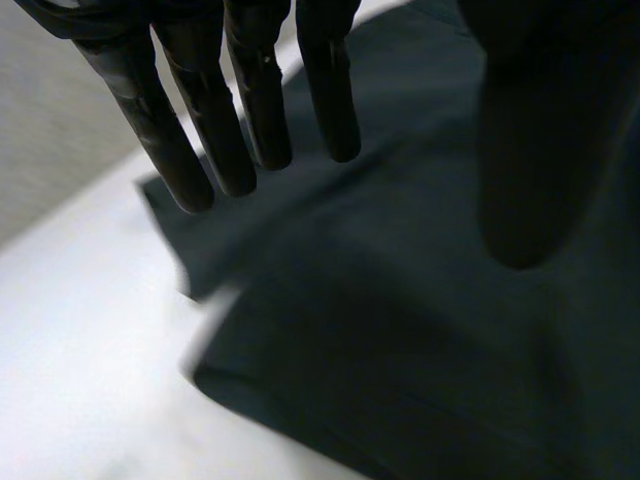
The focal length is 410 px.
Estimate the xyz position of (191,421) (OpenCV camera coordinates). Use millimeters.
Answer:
(-81, 114, 251)

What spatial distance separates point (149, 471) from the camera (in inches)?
9.45

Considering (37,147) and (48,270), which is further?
(37,147)

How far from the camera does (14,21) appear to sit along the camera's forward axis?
0.57 m

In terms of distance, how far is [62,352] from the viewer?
36.8 centimetres

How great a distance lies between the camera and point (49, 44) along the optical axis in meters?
0.59

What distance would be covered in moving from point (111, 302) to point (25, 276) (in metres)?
0.23

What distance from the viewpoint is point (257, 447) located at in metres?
0.22

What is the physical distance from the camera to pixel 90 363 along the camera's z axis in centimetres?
33.8

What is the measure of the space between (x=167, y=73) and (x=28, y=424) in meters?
0.57

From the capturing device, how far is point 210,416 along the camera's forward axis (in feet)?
0.81

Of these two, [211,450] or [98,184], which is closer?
[211,450]

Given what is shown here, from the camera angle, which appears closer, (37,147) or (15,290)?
(15,290)

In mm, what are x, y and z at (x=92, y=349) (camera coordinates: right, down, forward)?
(-198, 95, 349)

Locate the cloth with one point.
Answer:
[405,334]

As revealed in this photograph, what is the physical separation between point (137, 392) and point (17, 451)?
10.9 centimetres

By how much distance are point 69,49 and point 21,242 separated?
1.001ft

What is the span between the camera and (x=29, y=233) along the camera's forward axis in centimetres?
64.7
